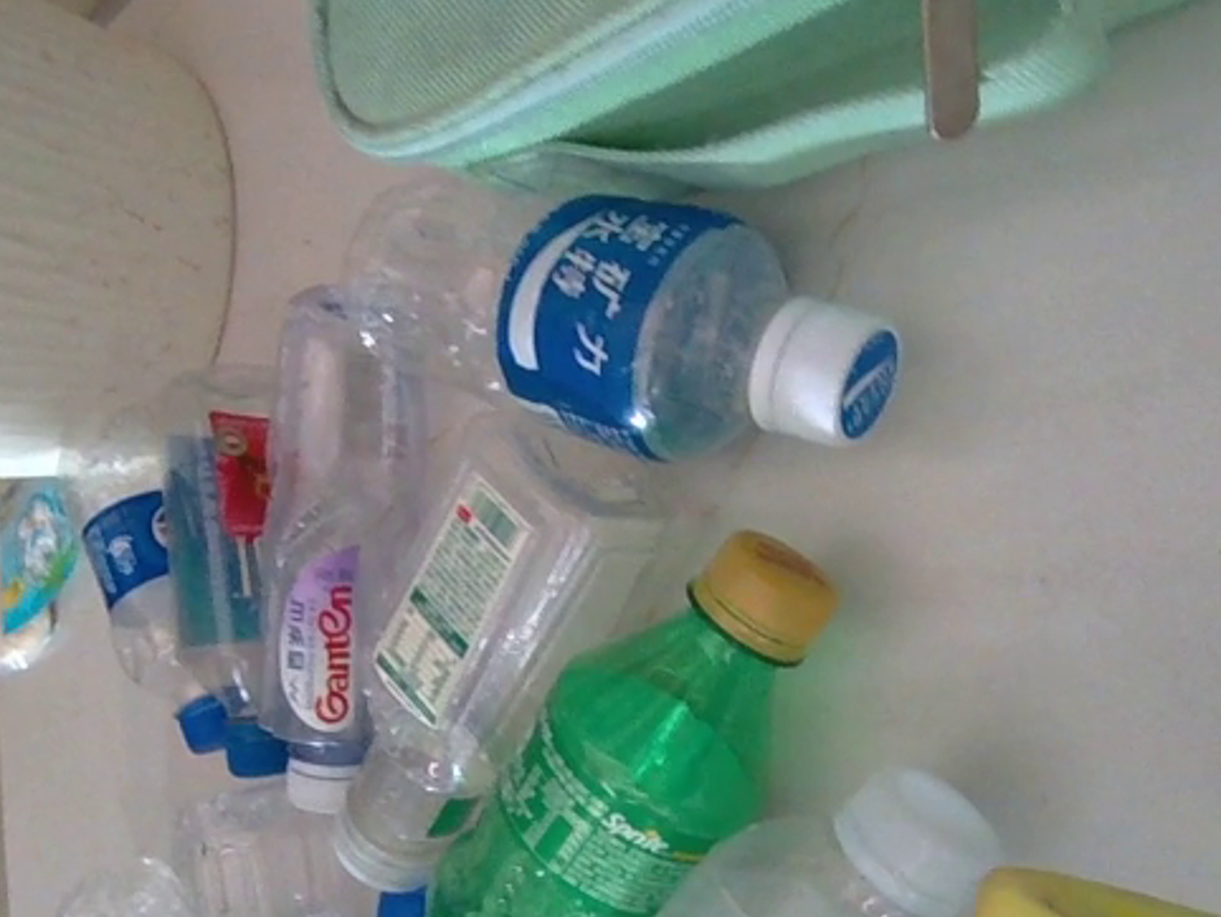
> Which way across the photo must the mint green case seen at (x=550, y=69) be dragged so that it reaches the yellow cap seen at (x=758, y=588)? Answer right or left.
right
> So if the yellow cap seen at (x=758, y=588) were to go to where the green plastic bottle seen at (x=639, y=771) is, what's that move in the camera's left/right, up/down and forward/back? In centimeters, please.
left 2.5cm, down 4.3cm, forward 1.0cm
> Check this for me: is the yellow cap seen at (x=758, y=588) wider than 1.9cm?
yep
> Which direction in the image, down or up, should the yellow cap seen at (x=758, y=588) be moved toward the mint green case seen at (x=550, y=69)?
up
